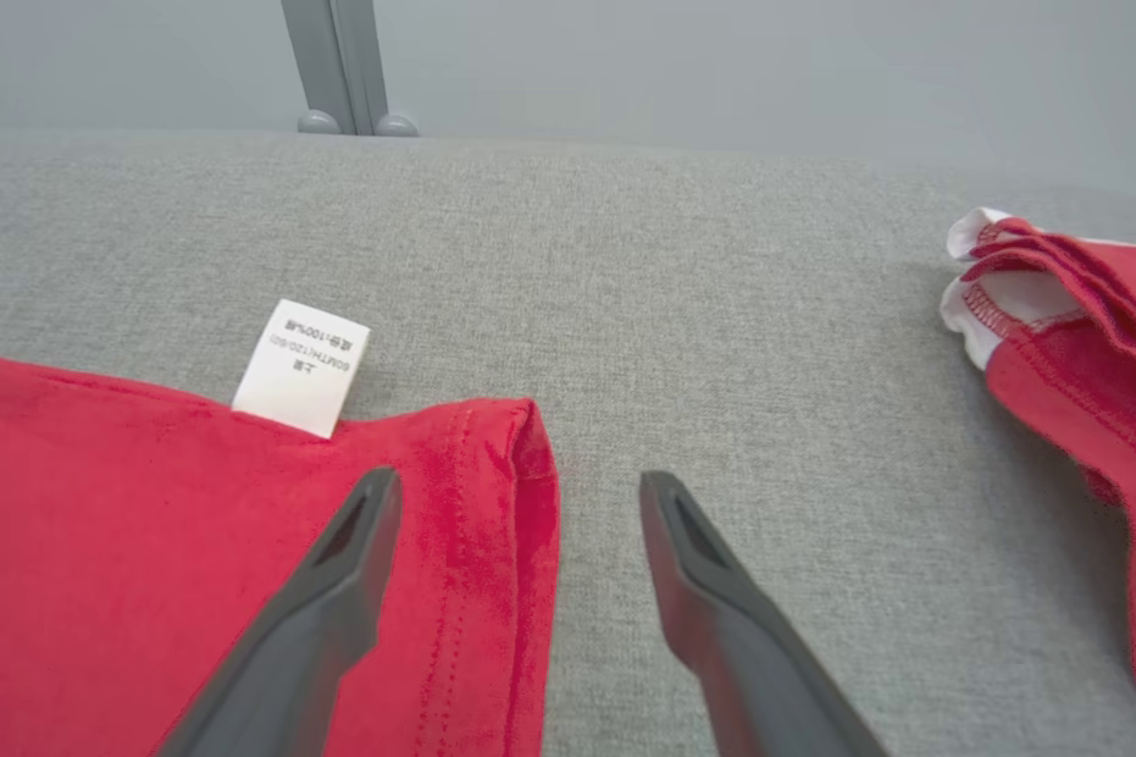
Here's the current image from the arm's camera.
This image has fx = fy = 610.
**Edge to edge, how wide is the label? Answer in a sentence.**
I'd say 26 mm.

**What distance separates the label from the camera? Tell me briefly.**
157 mm, roughly.

